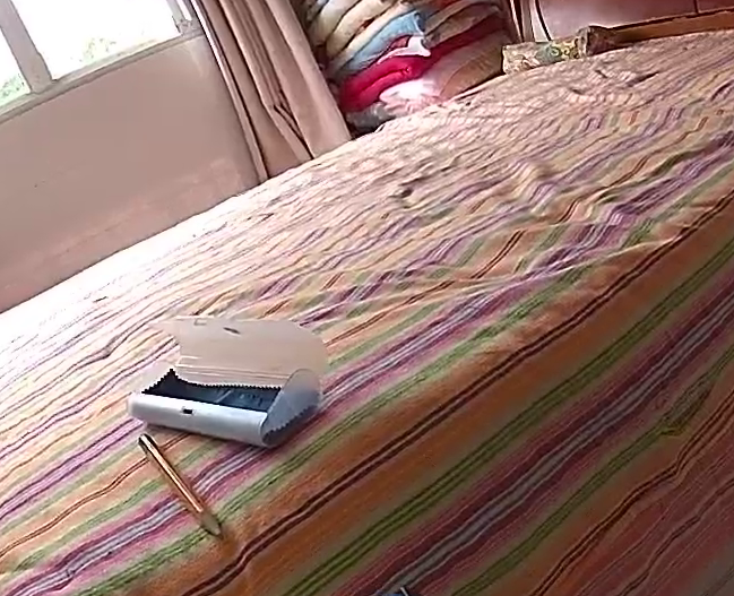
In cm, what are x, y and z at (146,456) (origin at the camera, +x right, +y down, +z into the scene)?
(-14.0, 10.1, 42.2)

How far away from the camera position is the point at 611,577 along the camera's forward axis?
42.4cm

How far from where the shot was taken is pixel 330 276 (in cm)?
65.4

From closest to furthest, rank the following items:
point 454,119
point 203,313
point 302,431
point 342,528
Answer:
point 342,528 → point 302,431 → point 203,313 → point 454,119

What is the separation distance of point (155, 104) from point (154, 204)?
0.436 m

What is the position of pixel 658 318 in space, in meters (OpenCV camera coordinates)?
(0.202, 0.006, 0.450)

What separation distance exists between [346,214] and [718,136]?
483mm

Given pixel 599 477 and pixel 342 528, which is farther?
pixel 599 477

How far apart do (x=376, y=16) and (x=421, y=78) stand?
0.300m

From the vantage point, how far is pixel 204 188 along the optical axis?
292.1 cm

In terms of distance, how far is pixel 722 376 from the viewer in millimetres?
484

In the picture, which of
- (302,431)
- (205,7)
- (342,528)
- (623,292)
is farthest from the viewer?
(205,7)

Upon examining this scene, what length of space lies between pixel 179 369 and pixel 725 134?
63.9 centimetres

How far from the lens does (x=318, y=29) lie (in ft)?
9.127

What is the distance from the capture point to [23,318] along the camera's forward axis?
124.6 centimetres

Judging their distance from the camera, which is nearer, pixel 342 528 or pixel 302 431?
pixel 342 528

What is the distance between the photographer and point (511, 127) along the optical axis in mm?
1183

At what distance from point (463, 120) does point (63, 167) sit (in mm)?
1828

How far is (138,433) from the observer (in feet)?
1.508

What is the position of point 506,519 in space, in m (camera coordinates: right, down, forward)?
(0.083, 0.120, 0.377)

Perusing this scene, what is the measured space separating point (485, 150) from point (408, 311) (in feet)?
1.995

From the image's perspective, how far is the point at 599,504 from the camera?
418mm

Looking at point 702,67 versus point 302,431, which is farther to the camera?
point 702,67
